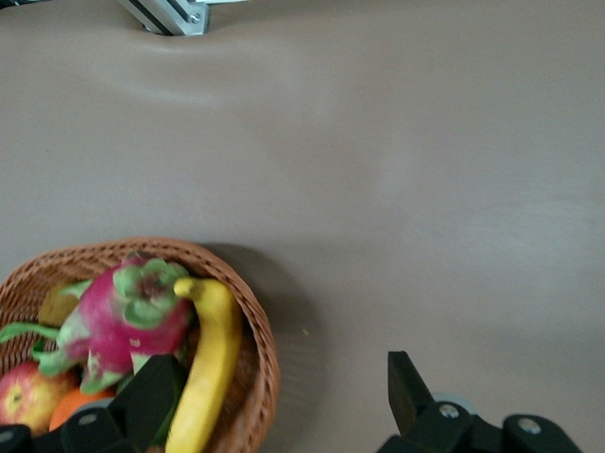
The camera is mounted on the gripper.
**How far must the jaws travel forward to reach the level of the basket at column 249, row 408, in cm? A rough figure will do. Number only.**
15

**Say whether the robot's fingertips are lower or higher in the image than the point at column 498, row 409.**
Higher

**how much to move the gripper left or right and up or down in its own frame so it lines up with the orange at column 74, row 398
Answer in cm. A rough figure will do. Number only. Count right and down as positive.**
[-20, 12]

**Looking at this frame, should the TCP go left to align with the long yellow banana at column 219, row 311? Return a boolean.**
True

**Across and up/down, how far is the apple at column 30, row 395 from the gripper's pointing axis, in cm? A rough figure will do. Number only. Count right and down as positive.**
[-24, 12]

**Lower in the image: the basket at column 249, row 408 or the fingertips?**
The basket at column 249, row 408

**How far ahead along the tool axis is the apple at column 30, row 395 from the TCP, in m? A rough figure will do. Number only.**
0.16

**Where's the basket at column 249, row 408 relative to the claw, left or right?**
left

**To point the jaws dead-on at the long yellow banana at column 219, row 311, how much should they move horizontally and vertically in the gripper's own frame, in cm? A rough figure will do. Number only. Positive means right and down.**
[-6, 3]

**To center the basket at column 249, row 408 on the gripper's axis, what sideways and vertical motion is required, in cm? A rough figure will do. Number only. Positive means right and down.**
[-4, 12]

